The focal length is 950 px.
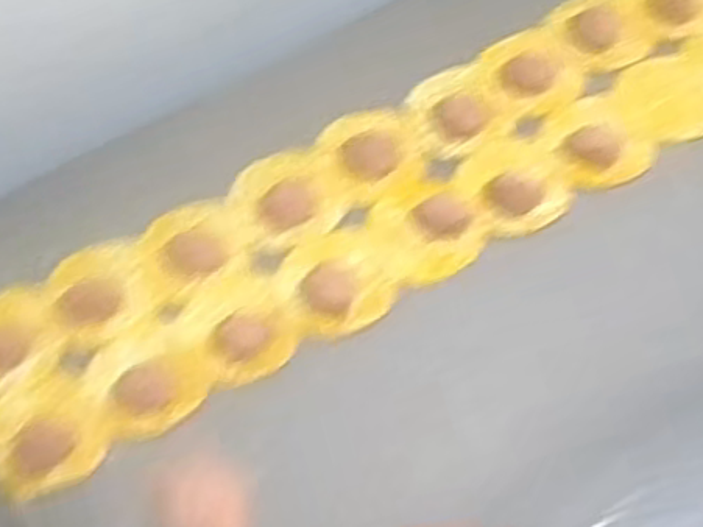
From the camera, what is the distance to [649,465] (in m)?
0.639

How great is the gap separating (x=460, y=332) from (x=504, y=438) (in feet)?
0.258

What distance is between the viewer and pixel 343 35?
40.68 inches

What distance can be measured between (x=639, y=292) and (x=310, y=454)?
0.253 metres

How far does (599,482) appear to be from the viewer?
0.641m

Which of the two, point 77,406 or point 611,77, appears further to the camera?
point 611,77

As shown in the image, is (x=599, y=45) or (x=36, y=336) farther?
(x=599, y=45)

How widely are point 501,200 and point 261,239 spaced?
6.95 inches

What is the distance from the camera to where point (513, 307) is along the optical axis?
667 mm

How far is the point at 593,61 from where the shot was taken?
2.420 ft

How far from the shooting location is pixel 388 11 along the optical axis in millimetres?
1033

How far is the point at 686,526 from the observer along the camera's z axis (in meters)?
0.625

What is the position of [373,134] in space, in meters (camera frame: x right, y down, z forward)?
(0.017, -0.098, 0.723)

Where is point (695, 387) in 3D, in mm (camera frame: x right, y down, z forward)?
(235, 84, 643)

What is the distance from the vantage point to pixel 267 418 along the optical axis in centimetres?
63.3

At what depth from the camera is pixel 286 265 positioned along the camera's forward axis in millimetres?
678

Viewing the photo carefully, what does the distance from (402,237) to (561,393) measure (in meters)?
0.156

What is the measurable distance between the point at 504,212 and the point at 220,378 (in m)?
0.233

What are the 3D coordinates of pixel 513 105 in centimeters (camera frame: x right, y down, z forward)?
(12.4, -12.1, 72.2)

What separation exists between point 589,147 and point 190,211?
29.7cm

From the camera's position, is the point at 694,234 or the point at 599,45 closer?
the point at 694,234
